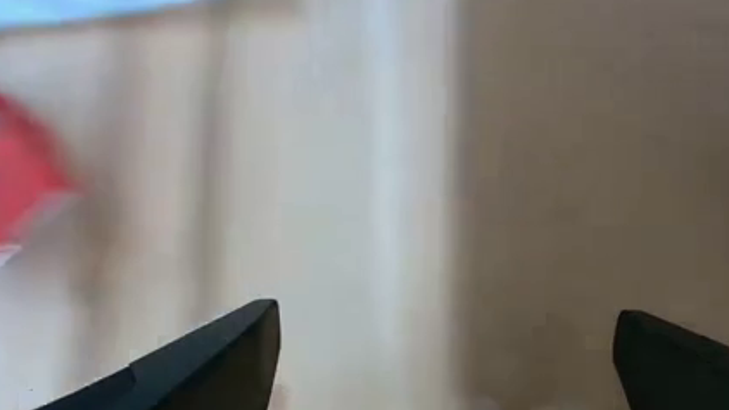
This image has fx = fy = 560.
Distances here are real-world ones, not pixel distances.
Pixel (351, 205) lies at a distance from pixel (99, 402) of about 169 millimeters.
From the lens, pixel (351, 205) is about 232 millimeters away.
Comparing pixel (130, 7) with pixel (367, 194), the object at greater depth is pixel (130, 7).
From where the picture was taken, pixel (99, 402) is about 67 millimeters away.
